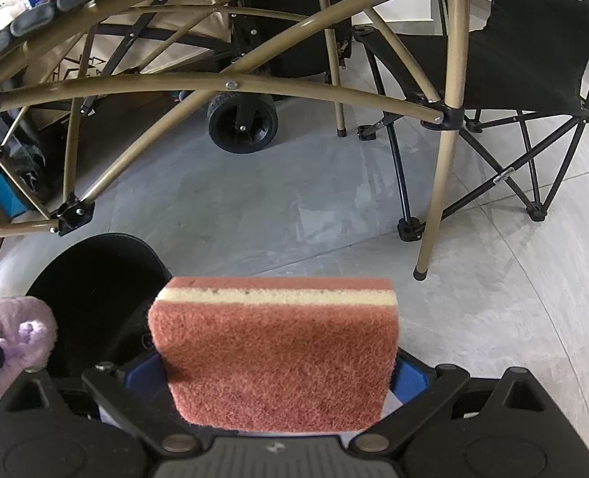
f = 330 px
more distant: the black folding chair at 518,61 or the black wheel at 242,123 ... the black wheel
the black folding chair at 518,61 ↔ the black wheel at 242,123 distance ... 60.0 centimeters
the bin at 99,290 distance from lens ... 35.5 centimeters
camera depth of point 220,207 ... 68.7 centimeters
deeper of the plush ball at 7,330 and point 257,247 ... point 257,247
nearest to cam (point 346,413|point 407,145) ... point 346,413
the pink scouring sponge at 276,352 depth (from camera) ... 10.4 centimeters
